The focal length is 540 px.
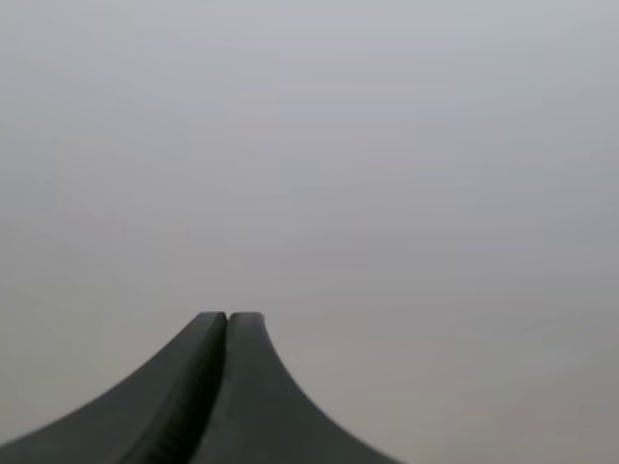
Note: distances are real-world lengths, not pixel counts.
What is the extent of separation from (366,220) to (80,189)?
24.5 centimetres

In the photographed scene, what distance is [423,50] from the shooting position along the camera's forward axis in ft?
1.32

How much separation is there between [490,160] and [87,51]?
331mm

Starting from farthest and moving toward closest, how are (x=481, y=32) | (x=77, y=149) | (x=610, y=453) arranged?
(x=610, y=453) → (x=77, y=149) → (x=481, y=32)

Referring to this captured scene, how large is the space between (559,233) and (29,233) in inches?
17.84

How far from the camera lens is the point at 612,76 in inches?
15.70

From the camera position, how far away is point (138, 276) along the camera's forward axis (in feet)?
1.57

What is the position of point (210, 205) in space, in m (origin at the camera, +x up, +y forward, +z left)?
(0.022, 0.450, 0.084)

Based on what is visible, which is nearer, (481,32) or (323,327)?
(481,32)

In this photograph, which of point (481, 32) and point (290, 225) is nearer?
point (481, 32)

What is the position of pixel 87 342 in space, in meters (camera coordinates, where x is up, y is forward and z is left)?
(-0.105, 0.509, 0.212)

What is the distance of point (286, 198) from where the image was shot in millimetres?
444

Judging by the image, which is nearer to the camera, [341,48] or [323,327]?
[341,48]

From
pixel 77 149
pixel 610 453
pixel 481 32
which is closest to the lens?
pixel 481 32

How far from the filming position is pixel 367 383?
499mm

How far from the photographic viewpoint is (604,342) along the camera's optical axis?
1.532ft

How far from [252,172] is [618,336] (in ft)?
1.10

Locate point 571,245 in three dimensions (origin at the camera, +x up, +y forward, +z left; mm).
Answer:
(-11, 440, -211)

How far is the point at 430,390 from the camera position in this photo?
0.50 m

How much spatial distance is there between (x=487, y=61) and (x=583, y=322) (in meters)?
0.23

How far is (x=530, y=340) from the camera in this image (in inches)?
18.56

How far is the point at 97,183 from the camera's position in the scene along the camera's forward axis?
1.478 feet

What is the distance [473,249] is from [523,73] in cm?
14.4
